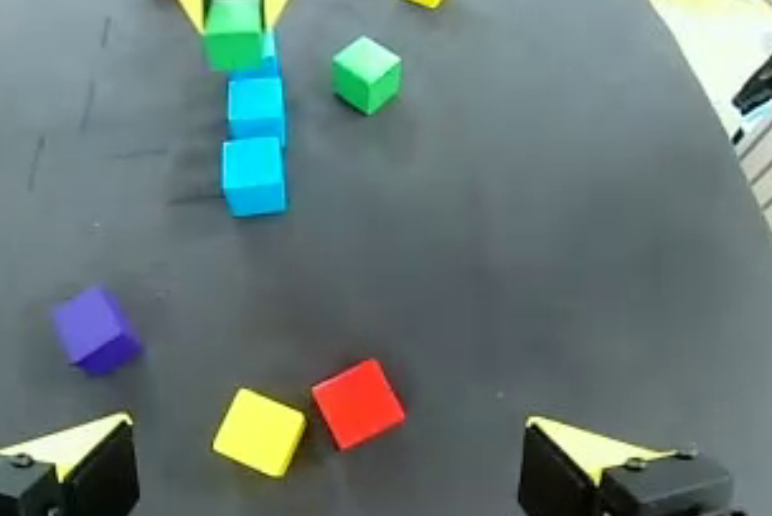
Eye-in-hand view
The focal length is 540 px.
gripper aperture needed for the small red cube at (361, 407)? A rough figure will do.

30 millimetres

What's the 3D distance the small red cube at (361, 407) to the green cube at (366, 72)? A rough figure will do.

186 millimetres

